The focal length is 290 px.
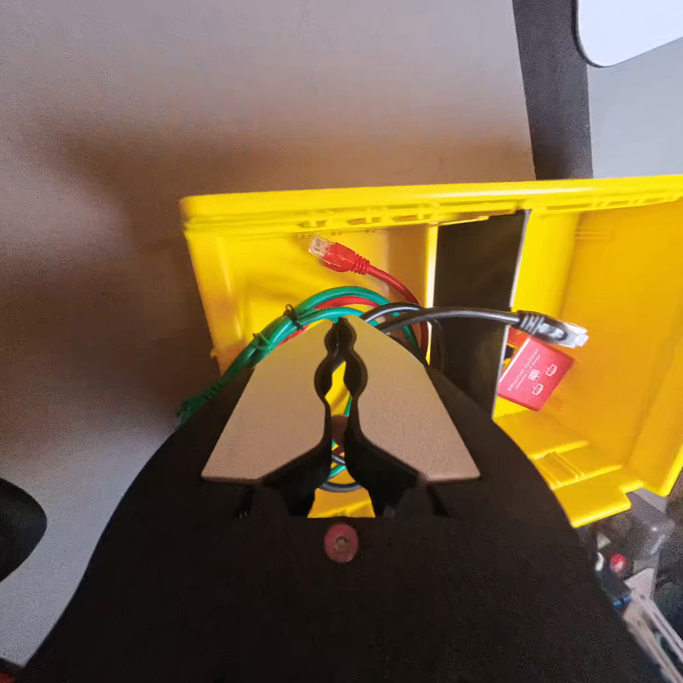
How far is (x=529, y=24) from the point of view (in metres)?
0.173

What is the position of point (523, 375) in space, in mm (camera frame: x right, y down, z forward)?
(154, 29, 243)

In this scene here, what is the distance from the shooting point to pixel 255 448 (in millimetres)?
70

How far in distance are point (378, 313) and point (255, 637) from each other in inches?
5.12

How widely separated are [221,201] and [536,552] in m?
0.110

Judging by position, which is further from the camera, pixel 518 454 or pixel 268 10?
pixel 268 10

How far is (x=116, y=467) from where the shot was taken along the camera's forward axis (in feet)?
0.695

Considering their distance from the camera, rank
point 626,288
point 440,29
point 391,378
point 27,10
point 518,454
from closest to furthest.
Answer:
point 518,454 → point 391,378 → point 27,10 → point 440,29 → point 626,288

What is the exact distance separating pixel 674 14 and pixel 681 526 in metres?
3.581

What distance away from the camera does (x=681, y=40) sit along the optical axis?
0.197 metres

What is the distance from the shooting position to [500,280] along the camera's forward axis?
0.491 ft

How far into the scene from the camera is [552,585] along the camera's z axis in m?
0.047

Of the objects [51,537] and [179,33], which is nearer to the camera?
[179,33]

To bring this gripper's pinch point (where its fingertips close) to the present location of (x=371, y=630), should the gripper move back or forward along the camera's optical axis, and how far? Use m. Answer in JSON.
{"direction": "back", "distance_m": 0.104}

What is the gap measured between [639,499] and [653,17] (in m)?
0.551

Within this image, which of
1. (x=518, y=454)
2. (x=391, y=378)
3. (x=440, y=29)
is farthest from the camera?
(x=440, y=29)

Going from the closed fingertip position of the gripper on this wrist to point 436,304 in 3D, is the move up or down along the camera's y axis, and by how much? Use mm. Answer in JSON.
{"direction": "up", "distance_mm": 19}

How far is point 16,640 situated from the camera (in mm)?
244

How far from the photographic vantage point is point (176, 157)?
15.7 centimetres

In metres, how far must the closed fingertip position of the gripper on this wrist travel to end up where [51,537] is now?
0.281

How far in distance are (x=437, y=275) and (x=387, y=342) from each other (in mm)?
122

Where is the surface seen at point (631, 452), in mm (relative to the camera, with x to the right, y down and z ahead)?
(229, 88, 226)

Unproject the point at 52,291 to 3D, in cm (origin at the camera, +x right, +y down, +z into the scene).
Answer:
(-16.6, -2.9, 16.5)

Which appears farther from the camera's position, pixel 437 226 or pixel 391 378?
pixel 437 226

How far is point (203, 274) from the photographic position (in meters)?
0.133

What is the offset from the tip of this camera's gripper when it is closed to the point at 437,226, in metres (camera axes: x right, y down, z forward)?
(0.067, -0.072, 0.055)

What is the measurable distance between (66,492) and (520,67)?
1.390ft
